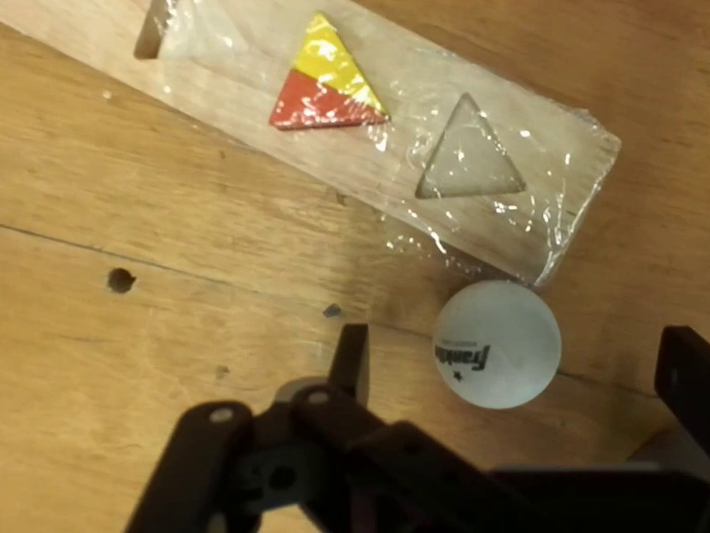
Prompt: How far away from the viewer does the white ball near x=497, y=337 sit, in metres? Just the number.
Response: 0.15

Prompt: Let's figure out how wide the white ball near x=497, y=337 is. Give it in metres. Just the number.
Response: 0.04

